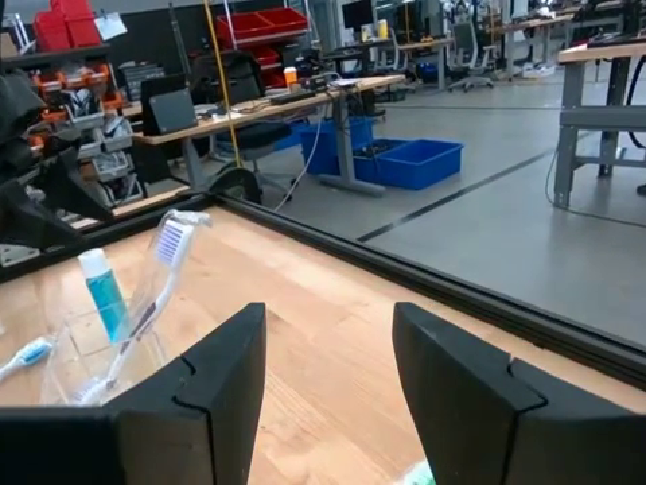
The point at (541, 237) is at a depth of 2.2m.
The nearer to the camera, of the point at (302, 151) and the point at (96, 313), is the point at (96, 313).
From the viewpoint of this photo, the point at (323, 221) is 2.8m away.
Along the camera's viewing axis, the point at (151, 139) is 2.0m out.
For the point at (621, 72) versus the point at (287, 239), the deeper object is the point at (621, 72).
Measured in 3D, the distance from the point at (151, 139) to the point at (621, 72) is 2.5m.
